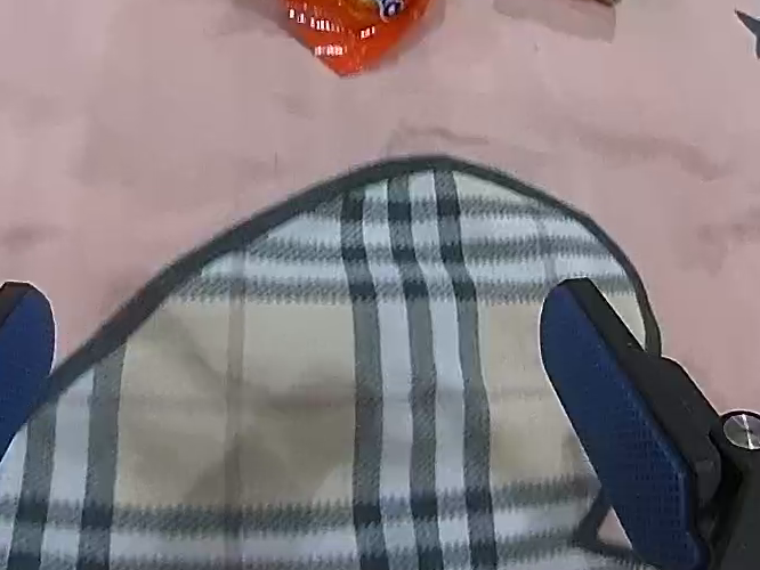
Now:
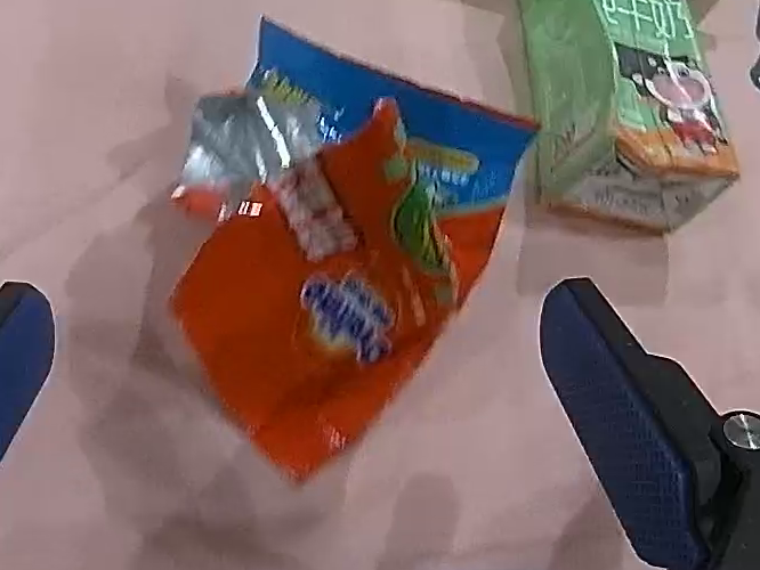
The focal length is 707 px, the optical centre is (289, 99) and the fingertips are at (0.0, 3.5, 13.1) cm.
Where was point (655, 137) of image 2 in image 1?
out of view
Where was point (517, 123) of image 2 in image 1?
out of view
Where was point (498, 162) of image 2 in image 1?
out of view
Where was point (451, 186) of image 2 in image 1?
out of view
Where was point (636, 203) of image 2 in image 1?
out of view
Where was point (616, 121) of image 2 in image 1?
out of view
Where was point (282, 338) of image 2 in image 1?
out of view
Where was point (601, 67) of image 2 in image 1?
out of view
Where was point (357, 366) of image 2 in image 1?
[381, 16]
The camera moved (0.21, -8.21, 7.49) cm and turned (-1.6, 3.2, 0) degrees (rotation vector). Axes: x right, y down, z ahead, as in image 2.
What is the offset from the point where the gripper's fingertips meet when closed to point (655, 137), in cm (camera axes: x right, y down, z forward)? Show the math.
Match in image 1: out of view, so can't triangulate
Estimated depth: about 15.9 cm
Right of the camera: about 9.1 cm
Down from the camera: about 0.9 cm
From the fingertips = (right, down, depth) - fingertips = (9.1, 0.9, 15.9) - (0.0, 3.5, 13.1) = (9.1, -2.6, 2.8) cm
Is that point where the fingertips would close? no
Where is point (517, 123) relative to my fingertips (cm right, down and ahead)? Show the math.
Match in image 1: out of view, so can't triangulate
Estimated depth: about 14.5 cm
Right of the camera = (x - centre x) * depth / focal length = (517 - 289) * 14.5 / 707 = 4.7 cm
Down from the camera = (y - centre y) * depth / focal length = (123 - 99) * 14.5 / 707 = 0.5 cm
From the fingertips = (right, down, depth) - fingertips = (4.7, 0.5, 14.5) - (0.0, 3.5, 13.1) = (4.7, -3.0, 1.4) cm
Is that point where the fingertips would close? no
